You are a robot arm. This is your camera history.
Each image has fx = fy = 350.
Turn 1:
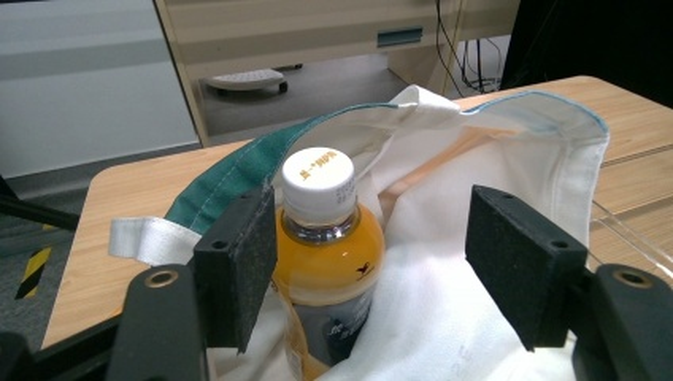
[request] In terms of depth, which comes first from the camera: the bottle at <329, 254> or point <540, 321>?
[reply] point <540, 321>
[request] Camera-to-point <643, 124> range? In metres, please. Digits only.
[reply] 0.488
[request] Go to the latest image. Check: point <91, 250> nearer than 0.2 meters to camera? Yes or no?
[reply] no
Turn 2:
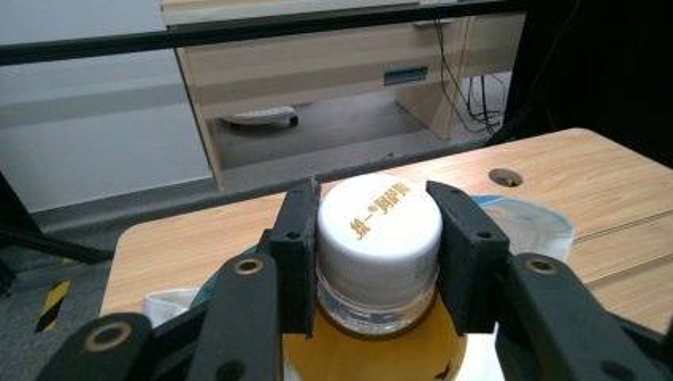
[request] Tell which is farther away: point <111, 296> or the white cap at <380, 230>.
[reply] point <111, 296>
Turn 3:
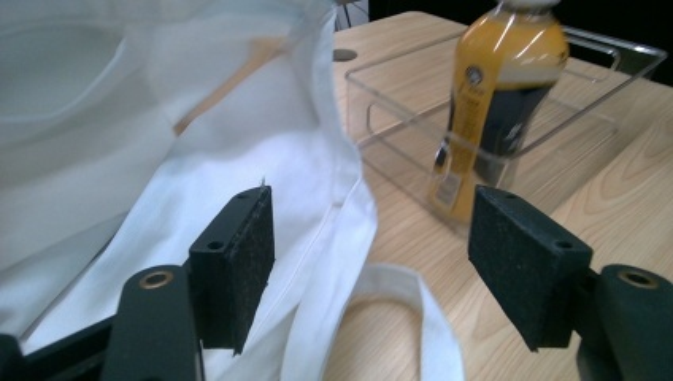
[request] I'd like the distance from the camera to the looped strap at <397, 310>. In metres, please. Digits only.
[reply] 0.218
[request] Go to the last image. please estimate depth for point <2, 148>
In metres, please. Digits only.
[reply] 0.213
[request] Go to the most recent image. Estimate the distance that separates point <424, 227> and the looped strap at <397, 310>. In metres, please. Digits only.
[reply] 0.076
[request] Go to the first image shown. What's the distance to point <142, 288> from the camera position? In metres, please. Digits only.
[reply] 0.063
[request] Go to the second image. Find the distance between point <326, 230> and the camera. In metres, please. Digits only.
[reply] 0.085
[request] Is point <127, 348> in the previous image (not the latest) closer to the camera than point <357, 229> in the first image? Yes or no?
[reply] yes
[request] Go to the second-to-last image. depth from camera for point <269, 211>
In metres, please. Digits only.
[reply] 0.478
